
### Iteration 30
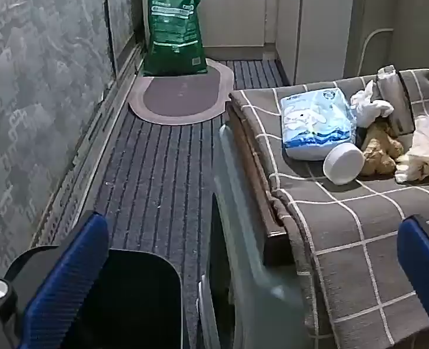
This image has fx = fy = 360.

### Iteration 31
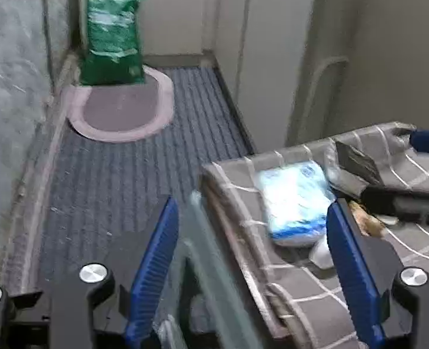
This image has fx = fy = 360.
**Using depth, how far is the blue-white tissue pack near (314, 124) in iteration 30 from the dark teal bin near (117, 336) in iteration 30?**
0.463 m.

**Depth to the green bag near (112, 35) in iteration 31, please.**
1.294 m.

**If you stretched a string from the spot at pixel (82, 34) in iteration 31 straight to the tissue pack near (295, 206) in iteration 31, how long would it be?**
1.411 m.

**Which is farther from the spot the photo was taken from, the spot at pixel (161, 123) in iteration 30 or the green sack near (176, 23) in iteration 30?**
The green sack near (176, 23) in iteration 30.

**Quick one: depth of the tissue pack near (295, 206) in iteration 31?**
0.289 m.

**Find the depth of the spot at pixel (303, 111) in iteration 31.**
0.734 m.

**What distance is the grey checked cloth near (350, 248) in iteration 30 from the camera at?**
0.198 m.

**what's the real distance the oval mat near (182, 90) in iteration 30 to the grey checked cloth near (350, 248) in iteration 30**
1.222 m.

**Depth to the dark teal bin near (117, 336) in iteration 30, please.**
0.531 m.

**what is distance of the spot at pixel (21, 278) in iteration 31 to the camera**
0.658 m.

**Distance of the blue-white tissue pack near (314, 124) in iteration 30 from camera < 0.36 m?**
Yep.

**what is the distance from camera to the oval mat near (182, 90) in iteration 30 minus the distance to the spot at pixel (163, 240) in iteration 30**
0.546 m.

